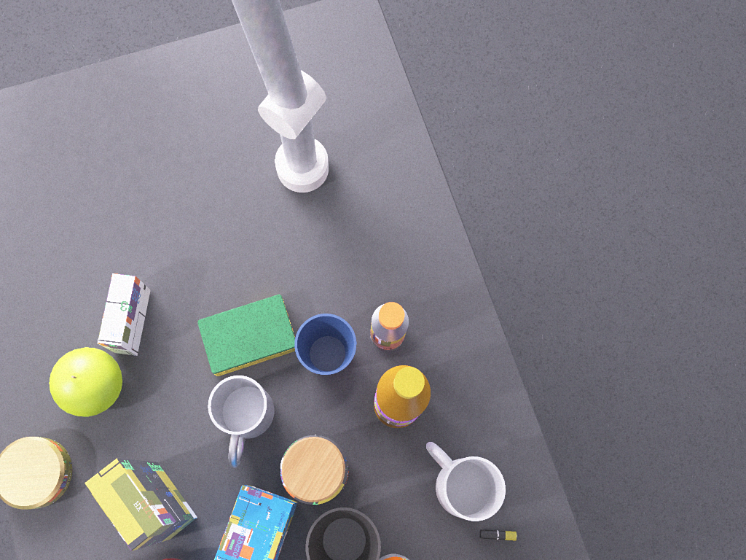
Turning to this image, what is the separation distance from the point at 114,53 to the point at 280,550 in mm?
1314

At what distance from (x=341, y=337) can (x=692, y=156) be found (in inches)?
45.34

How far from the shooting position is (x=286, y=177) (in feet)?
3.394

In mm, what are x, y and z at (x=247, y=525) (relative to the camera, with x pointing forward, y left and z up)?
(889, 144, -280)

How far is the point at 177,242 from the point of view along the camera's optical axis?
3.426 ft

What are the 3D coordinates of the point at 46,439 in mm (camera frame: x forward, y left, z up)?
(947, 397, -194)

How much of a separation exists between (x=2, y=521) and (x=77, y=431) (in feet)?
2.398

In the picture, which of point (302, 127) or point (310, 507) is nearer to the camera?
point (302, 127)

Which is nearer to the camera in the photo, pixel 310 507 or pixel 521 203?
pixel 310 507

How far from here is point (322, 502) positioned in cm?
83.6

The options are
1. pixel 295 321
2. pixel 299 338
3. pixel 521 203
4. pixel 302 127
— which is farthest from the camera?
pixel 521 203

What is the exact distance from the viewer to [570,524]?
96.4 cm

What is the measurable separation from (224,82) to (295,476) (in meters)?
0.577

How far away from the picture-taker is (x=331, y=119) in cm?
109.5

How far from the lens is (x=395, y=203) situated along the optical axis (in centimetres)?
106.5

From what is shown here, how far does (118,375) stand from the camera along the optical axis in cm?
95.2

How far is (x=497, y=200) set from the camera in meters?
1.738

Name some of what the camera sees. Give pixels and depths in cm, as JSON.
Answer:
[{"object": "bottle", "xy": [401, 396], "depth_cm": 78.0}, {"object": "sponge", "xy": [247, 335], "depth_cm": 98.5}]
